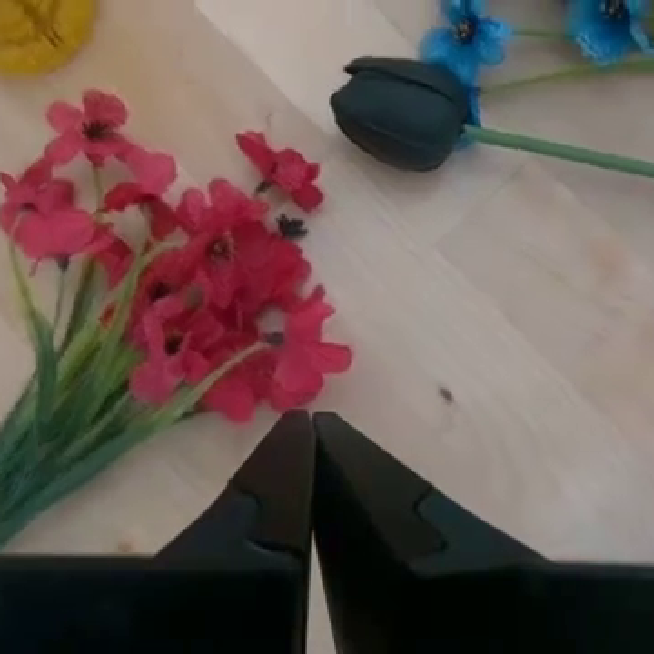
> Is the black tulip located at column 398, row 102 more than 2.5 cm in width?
yes
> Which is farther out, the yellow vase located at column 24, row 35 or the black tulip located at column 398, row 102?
yellow vase
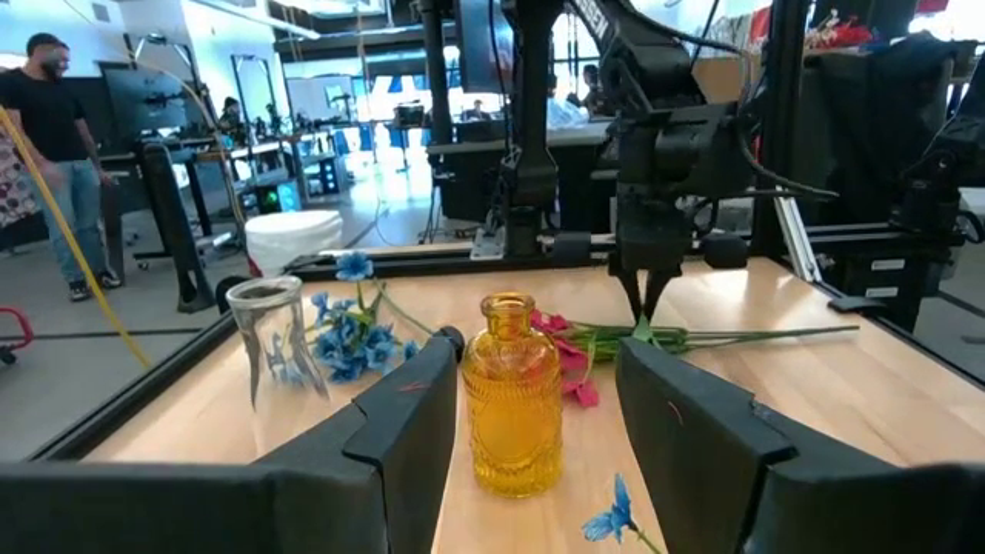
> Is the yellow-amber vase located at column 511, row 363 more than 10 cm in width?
no
